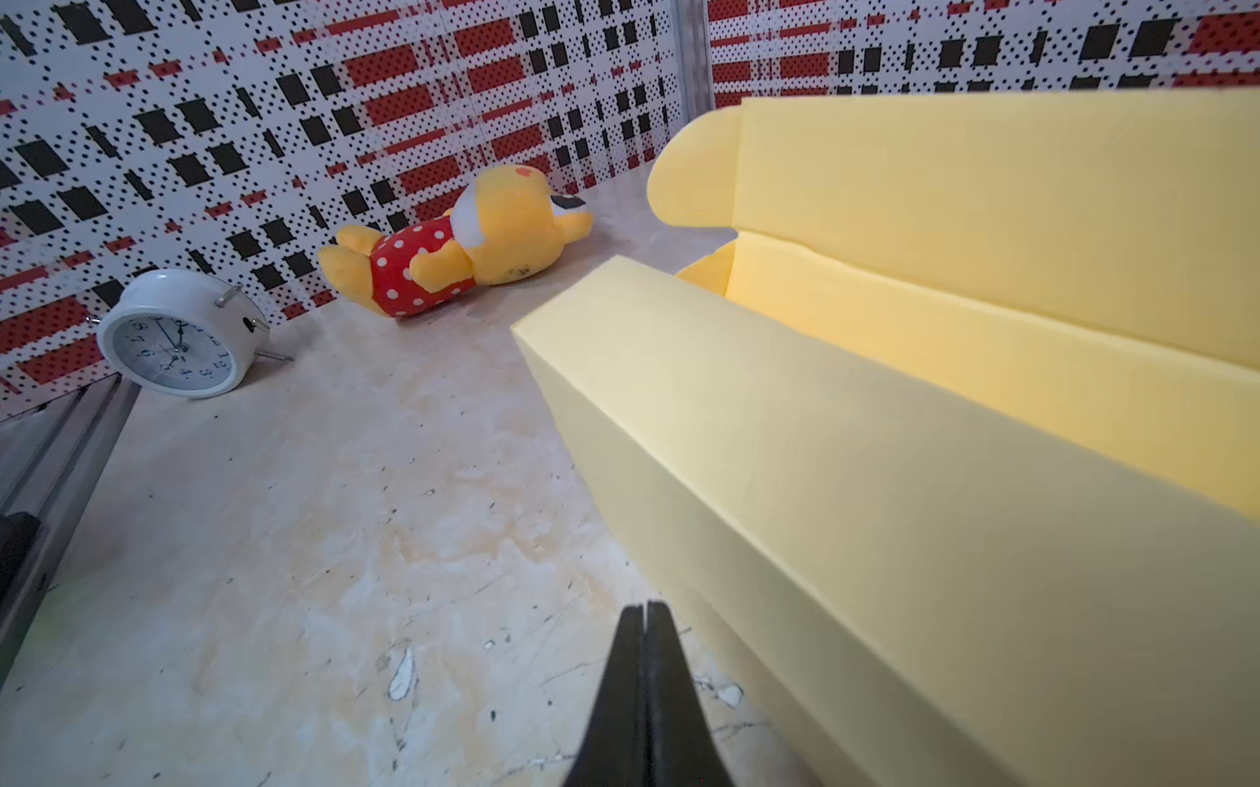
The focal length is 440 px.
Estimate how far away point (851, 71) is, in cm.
50.6
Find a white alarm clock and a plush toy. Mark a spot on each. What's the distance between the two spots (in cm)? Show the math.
White alarm clock: pixel (181, 334), depth ≈ 32.3 cm
Plush toy: pixel (509, 225), depth ≈ 34.0 cm
Offset in the image plane ≈ 25.0 cm
Depth offset = 34.0 − 32.3 = 1.7 cm
Distance = √(offset in the image plane² + depth offset²) = √(25.0² + 1.7²) = 25.1 cm
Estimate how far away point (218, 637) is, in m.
0.191
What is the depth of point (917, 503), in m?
0.062
